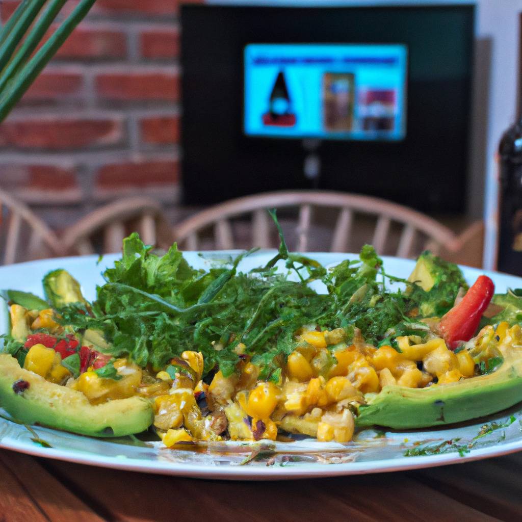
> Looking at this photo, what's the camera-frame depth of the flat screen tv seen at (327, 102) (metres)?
About 2.401 metres from the camera.
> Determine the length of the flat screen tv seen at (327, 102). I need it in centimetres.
Around 60.7 centimetres, longest side.
